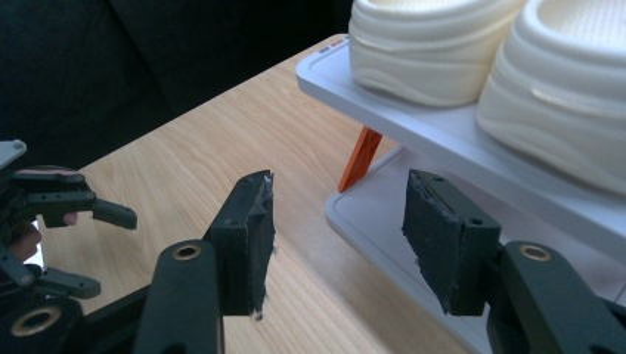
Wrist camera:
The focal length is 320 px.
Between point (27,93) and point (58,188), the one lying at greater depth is point (27,93).
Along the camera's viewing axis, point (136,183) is 44 cm out.
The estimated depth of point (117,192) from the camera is 43 cm.
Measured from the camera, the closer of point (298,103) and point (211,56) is point (298,103).
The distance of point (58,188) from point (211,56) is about 96 cm.
